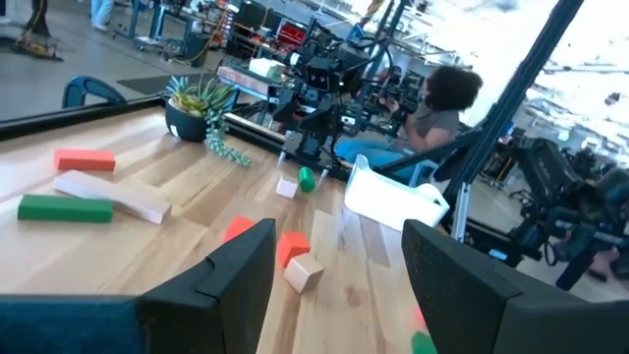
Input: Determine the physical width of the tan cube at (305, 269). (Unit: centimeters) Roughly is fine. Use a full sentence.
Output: The tan cube at (305, 269) is approximately 4 centimeters in width.
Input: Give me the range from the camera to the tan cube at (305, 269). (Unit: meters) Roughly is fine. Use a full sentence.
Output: From where the picture was taken, the tan cube at (305, 269) is about 0.36 meters away.
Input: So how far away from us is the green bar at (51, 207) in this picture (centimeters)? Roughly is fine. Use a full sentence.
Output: The z-distance from the camera to the green bar at (51, 207) is 31 centimeters.
